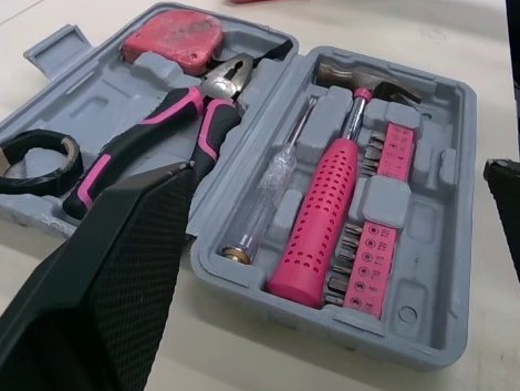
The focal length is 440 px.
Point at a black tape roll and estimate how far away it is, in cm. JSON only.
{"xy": [22, 183], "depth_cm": 20.5}
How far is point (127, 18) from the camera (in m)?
0.36
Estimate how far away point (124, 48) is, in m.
0.29
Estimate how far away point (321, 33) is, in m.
0.37
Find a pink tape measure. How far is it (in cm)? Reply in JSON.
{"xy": [172, 41], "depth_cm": 29.9}
